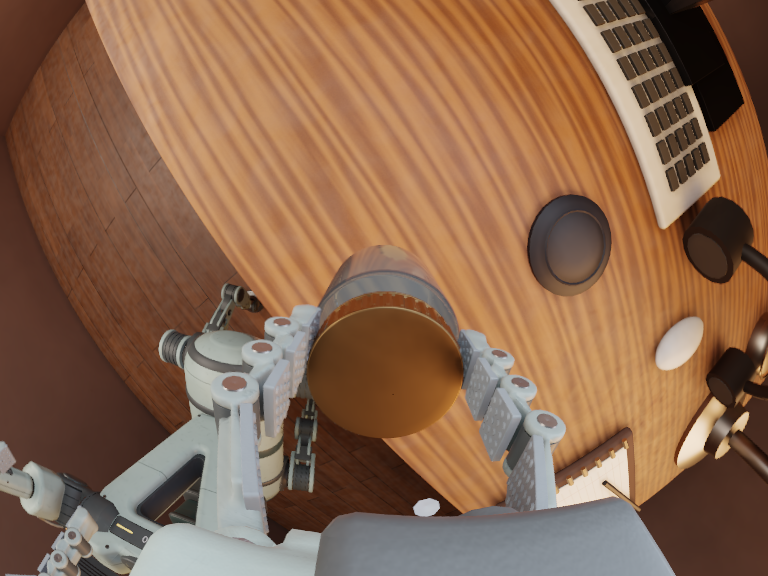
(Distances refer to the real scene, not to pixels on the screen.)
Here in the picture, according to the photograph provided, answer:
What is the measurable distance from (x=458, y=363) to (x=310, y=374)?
6.7cm

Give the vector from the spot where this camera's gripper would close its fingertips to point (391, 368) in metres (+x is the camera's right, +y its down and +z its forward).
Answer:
(0.001, 0.005, -0.008)

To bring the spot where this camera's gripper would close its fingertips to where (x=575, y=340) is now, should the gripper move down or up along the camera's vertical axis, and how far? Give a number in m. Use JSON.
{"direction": "down", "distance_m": 0.050}

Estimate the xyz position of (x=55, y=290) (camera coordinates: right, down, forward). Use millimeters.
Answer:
(-1850, 14, 1114)

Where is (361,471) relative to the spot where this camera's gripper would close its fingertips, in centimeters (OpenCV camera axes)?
(-11.9, 92.2, 132.1)

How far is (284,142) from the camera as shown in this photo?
1.122ft

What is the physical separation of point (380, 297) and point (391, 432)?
2.71 inches

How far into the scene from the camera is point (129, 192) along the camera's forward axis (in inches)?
41.08

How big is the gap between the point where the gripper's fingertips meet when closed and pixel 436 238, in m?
0.256

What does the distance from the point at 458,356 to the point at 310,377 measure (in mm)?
68

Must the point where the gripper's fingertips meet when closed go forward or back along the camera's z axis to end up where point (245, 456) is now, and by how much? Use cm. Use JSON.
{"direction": "back", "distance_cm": 8.6}

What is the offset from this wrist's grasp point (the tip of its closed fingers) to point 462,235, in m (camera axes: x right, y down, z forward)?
(0.093, -0.094, 0.230)

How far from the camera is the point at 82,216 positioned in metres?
1.059

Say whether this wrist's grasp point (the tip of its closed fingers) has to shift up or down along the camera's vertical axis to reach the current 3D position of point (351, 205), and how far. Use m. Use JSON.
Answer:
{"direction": "up", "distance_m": 0.127}

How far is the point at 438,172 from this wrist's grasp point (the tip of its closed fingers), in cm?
27.3

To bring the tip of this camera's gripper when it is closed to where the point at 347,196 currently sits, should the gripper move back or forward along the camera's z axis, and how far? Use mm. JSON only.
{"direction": "forward", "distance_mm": 216}

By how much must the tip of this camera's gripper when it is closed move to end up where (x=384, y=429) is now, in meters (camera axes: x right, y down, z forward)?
(-0.002, 0.040, 0.002)

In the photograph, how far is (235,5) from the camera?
27.8 cm

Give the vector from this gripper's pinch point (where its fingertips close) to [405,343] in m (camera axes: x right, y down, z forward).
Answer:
(0.007, -0.007, -0.011)

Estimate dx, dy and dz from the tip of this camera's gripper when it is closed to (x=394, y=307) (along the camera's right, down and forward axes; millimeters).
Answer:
(2, -22, -16)
